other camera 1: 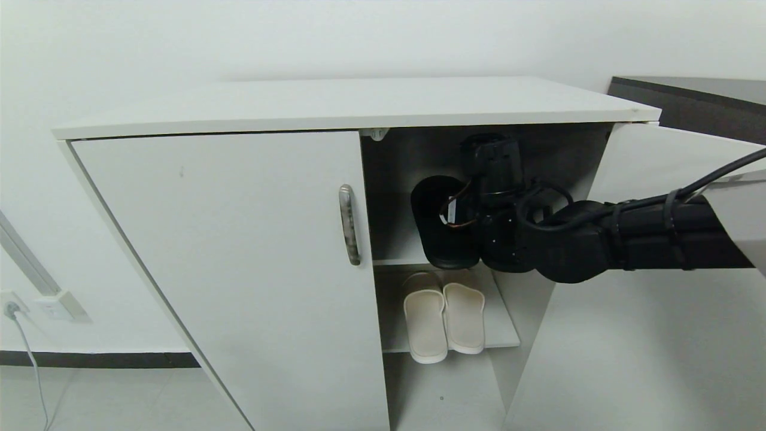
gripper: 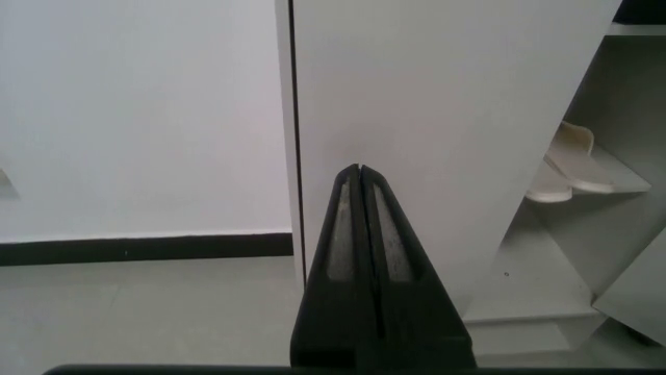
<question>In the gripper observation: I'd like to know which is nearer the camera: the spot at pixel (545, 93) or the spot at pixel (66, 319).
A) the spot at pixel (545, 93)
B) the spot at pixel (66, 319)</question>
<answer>A) the spot at pixel (545, 93)</answer>
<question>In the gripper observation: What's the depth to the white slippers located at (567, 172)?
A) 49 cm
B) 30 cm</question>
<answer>A) 49 cm</answer>
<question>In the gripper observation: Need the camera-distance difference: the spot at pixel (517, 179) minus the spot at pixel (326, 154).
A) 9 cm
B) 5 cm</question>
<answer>B) 5 cm</answer>
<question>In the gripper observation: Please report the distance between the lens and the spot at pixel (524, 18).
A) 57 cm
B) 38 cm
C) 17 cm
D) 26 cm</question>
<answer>D) 26 cm</answer>
